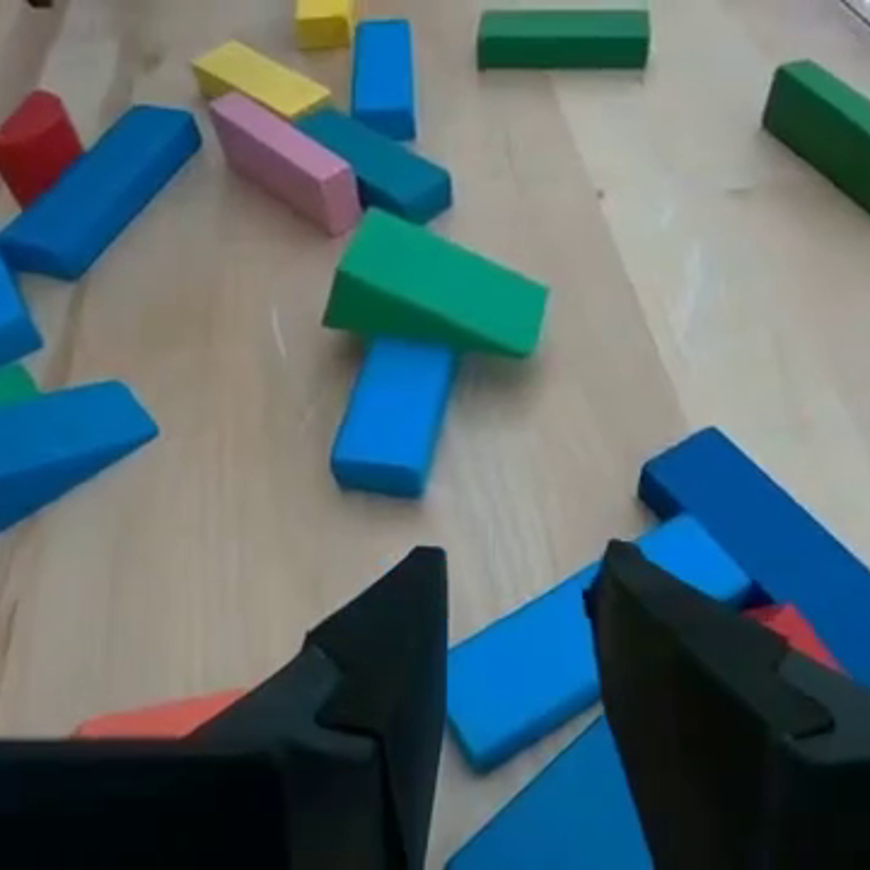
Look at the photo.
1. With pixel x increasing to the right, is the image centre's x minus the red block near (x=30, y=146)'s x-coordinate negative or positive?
Positive.
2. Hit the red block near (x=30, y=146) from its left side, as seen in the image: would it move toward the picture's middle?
Yes.
